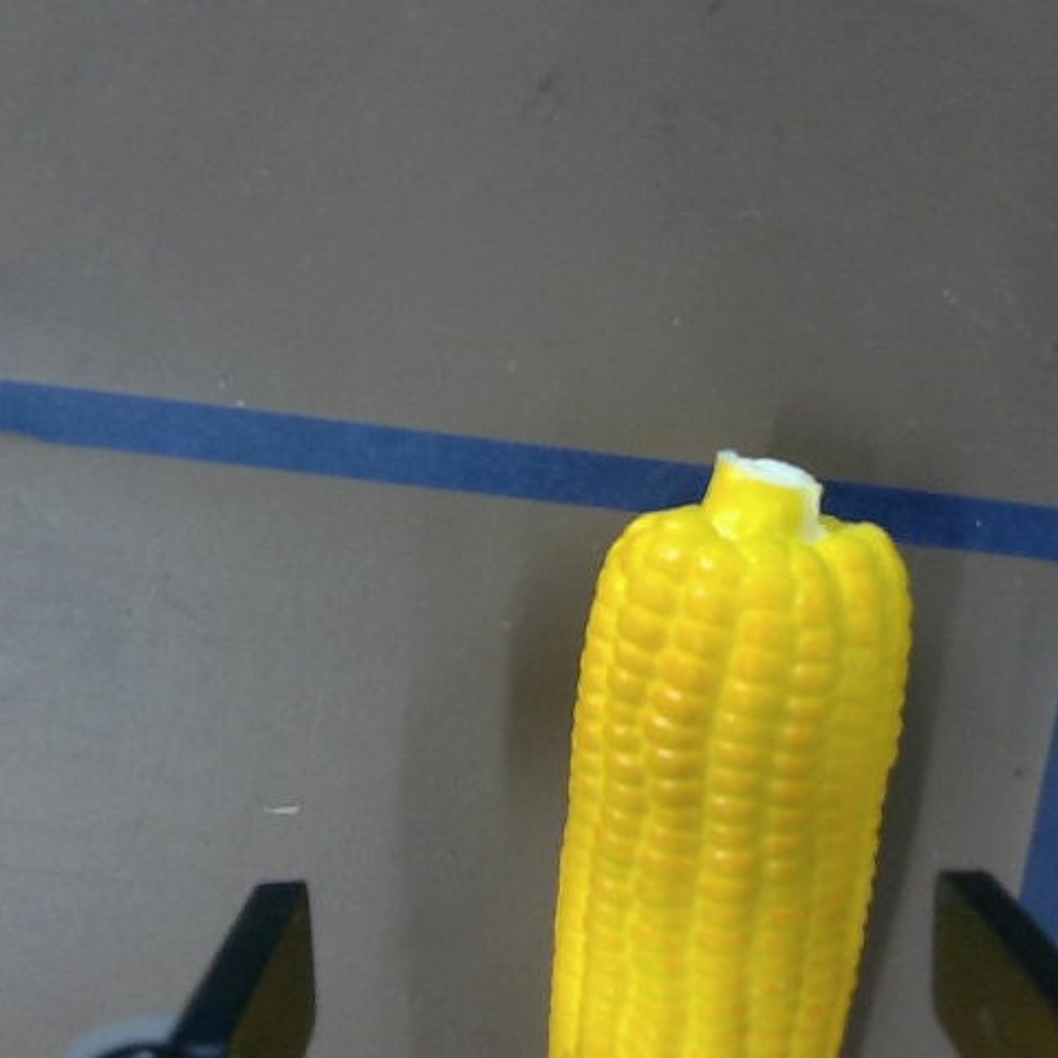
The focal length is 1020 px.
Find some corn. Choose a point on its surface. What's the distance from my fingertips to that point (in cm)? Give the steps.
Where the fingertips would meet: pixel (616, 901), depth ≈ 16.0 cm
Corn: pixel (743, 666), depth ≈ 14.3 cm
Forward = object depth - fingertip depth = 14.3 - 16.0 = -1.7 cm
Right of the fingertips ≈ 1.6 cm
Down from the fingertips ≈ -3.9 cm
Total distance = sqrt(forward^2 + right^2 + down^2) = sqrt((-1.7)^2 + 1.6^2 + (-3.9)^2) = 4.5 cm
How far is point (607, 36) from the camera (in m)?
0.172
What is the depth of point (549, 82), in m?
0.173
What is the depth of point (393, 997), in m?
0.196
